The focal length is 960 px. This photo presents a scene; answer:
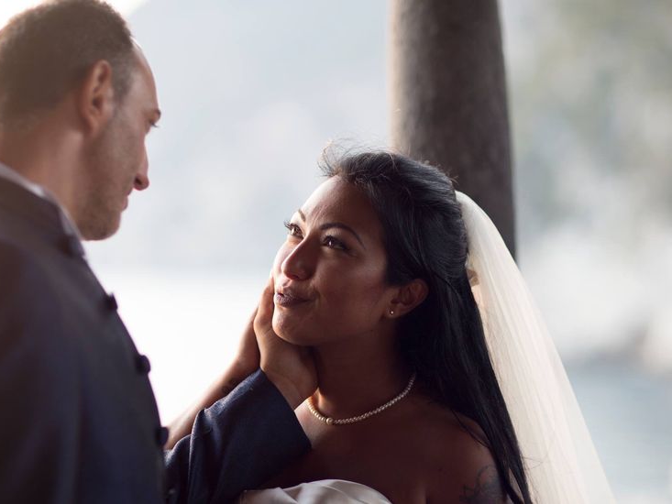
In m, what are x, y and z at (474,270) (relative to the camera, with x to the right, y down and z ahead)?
(0.35, 0.05, 2.41)

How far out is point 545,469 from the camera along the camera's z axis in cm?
233

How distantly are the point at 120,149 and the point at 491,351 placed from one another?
122cm

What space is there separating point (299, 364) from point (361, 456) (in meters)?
0.26

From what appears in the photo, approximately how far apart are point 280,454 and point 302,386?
17cm

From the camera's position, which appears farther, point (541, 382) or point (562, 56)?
point (562, 56)

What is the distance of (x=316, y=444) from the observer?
2297 millimetres

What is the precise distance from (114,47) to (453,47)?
1.30 metres

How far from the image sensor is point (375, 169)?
2296mm

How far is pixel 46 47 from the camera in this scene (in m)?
1.48

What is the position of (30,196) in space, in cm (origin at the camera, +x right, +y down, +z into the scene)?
(-45, -8, 139)

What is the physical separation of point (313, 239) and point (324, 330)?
0.21 meters

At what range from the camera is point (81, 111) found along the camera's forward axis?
146cm

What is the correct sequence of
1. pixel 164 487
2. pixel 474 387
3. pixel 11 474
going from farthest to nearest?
pixel 474 387
pixel 164 487
pixel 11 474

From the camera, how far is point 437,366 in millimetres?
2306

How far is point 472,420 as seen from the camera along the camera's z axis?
7.33 ft

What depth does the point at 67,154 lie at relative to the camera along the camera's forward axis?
57.2 inches

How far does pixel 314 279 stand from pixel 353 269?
92 millimetres

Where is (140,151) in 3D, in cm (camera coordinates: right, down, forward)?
(-33, -17, 159)

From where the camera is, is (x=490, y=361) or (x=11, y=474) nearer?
(x=11, y=474)

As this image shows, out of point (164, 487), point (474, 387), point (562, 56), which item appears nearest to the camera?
point (164, 487)

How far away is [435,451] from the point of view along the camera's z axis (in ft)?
7.01

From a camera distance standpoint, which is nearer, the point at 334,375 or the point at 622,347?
the point at 334,375
